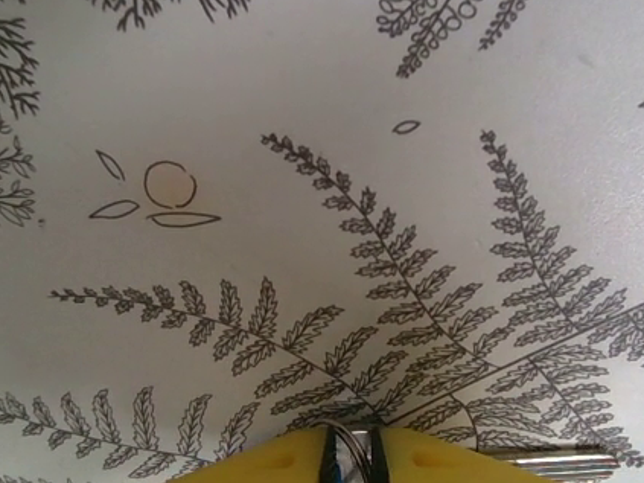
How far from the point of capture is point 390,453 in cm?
8.4

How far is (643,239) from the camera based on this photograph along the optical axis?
7.8 cm

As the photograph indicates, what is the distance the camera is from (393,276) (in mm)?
85

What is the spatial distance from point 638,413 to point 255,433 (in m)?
0.061

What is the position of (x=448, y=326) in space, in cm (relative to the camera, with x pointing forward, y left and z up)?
(8.7, -1.9, -1.3)

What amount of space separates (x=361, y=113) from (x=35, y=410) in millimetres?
77

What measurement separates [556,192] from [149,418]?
0.075 meters

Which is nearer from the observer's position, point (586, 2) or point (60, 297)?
point (586, 2)

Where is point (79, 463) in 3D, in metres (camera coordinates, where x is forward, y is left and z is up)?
(0.109, 0.044, -0.040)

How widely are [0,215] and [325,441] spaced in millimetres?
58

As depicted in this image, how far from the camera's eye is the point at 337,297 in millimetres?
87

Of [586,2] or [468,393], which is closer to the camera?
[586,2]

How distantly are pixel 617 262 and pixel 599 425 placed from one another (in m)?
0.028

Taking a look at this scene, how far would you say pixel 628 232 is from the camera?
77 millimetres

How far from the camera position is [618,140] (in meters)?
0.073

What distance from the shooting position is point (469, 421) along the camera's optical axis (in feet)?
0.307

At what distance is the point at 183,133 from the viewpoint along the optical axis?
0.080m

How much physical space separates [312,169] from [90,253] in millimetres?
37

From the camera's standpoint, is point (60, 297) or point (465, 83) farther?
point (60, 297)

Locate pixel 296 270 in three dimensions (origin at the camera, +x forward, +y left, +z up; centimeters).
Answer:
(8.6, 0.4, -0.4)

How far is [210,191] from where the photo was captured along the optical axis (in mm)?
83
